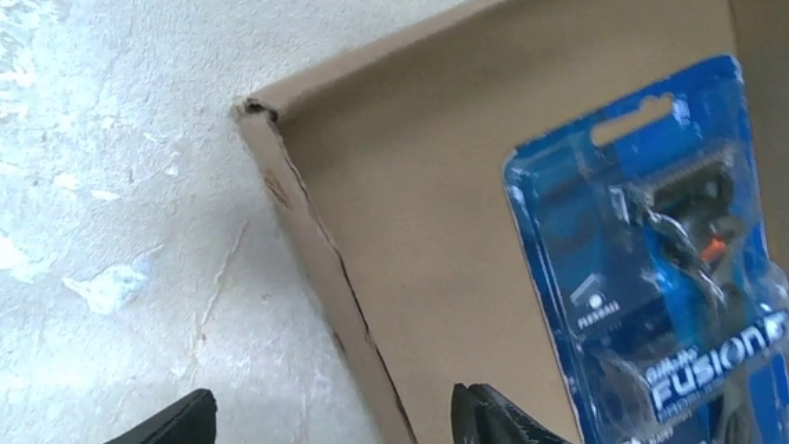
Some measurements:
lateral move to align with the blue razor pack seen at column 633, row 183 (cm) = 10.4 right
lateral move to align with the box seen at column 385, row 134 (cm) = 1.1 right
fingertip plane to the box seen at column 385, row 134 (cm) = 8.6
tool tip to the blue razor pack seen at column 633, row 183 along axis (cm) = 9.7
